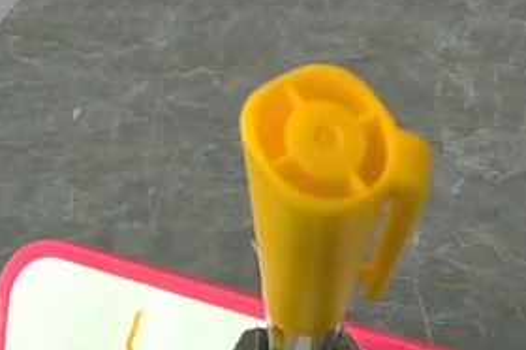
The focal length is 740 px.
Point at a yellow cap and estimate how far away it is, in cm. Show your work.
Position in the image: (327, 153)
Edge pixels: (253, 208), (426, 184)
Size in pixels = √((426 − 253)² + (208 − 184)²) = 175 px
Actual size ≈ 1.6 cm
Distance = focal length × actual size ÷ size in pixels = 740 × 1.6 ÷ 175 = 6.8 cm
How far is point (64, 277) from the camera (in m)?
0.244
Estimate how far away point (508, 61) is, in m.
0.464
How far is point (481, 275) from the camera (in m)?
0.402
